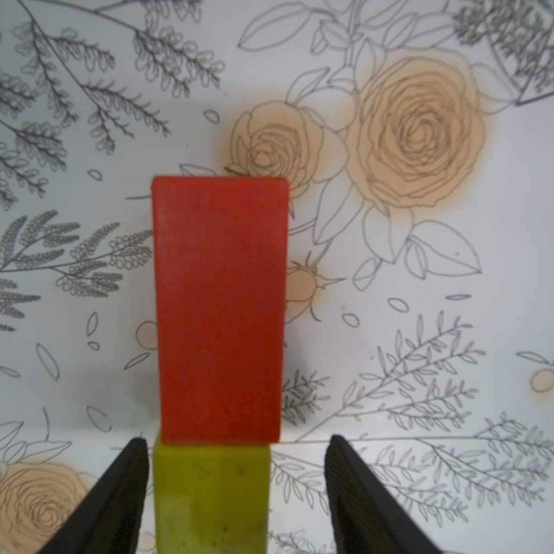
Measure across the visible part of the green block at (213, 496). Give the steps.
Actual size: about 2.9 cm
Edge pixels: (154, 495), (268, 498)
Size in the image = sqrt((268 - 154)^2 + (498 - 495)^2) = 114 px
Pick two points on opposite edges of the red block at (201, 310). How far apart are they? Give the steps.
Actual size: about 2.8 cm
Edge pixels: (157, 310), (283, 311)
Size in the image = sqrt((283 - 157)^2 + (311 - 310)^2) = 126 px
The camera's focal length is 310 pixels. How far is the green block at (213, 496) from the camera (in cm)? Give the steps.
Distance from the camera = focal length * actual size / size in the image = 310 * 2.9 / 114 = 7.9 cm
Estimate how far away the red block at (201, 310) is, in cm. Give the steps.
Distance from the camera = focal length * actual size / size in the image = 310 * 2.8 / 126 = 6.9 cm
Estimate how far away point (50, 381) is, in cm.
10.5
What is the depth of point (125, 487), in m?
0.08
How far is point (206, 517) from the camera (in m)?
0.08
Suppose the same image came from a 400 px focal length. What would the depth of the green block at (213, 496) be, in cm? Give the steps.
Distance from the camera = focal length * actual size / size in the image = 400 * 2.9 / 114 = 10.2 cm
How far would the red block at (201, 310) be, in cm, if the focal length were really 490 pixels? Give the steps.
Distance from the camera = focal length * actual size / size in the image = 490 * 2.8 / 126 = 10.9 cm
